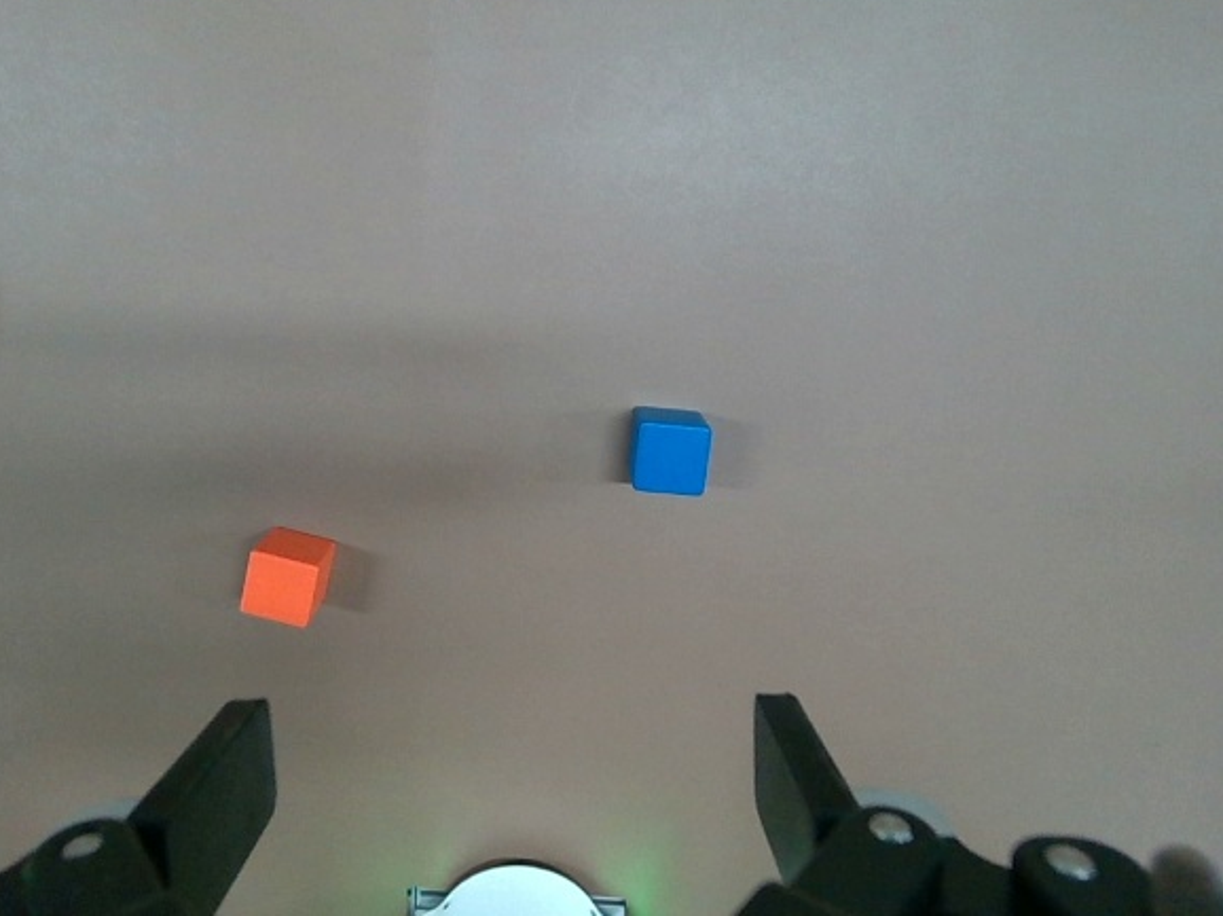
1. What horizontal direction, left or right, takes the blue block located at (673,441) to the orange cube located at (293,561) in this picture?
left
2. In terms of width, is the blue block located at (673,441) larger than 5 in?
no
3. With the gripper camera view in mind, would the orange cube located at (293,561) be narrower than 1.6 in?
no
